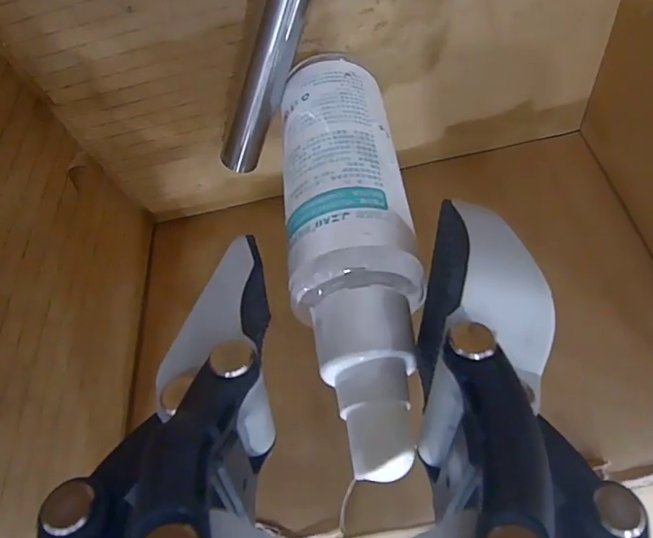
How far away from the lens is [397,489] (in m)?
0.18

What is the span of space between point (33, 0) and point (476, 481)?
0.596 ft

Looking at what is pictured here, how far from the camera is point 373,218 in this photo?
0.13 meters

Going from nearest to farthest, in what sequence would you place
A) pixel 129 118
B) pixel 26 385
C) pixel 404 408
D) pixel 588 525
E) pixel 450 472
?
pixel 588 525
pixel 450 472
pixel 404 408
pixel 26 385
pixel 129 118

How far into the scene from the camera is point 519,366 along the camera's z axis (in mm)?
87

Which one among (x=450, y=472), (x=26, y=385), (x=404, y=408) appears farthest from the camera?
(x=26, y=385)

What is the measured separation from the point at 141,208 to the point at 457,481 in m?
0.20

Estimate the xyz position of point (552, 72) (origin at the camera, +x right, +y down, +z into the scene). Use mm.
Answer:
(93, -79, 181)

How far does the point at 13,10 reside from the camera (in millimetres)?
147

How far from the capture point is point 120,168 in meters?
0.21

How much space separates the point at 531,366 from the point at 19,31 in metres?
0.18

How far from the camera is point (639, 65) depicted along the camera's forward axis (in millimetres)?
150

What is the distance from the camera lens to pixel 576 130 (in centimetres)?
21.2

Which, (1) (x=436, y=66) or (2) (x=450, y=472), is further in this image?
(1) (x=436, y=66)

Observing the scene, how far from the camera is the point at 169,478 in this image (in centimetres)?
7.1

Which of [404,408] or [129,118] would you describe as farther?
[129,118]

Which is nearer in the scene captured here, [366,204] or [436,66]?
[366,204]

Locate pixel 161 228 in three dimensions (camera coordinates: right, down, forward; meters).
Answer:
(-0.086, -0.018, 0.249)

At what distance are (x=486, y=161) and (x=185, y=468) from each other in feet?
0.64

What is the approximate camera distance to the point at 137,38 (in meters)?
0.16

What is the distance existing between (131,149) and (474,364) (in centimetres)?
17.9

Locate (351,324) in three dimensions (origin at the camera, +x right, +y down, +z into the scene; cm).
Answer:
(0.6, 1.6, 12.4)
